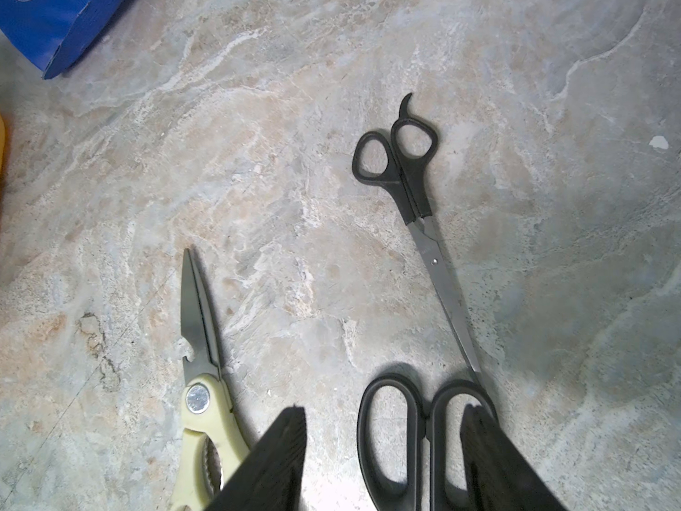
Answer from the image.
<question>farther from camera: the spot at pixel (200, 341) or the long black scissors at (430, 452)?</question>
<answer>The spot at pixel (200, 341).</answer>
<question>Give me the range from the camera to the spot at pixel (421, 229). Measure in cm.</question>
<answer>17.4 centimetres.</answer>
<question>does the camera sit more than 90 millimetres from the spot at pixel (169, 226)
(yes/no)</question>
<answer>Yes.</answer>
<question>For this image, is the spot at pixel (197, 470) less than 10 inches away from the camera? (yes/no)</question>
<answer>Yes.</answer>
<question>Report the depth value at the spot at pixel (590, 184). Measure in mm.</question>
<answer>152 millimetres.</answer>
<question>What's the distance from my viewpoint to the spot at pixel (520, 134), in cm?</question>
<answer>16.6 centimetres.</answer>
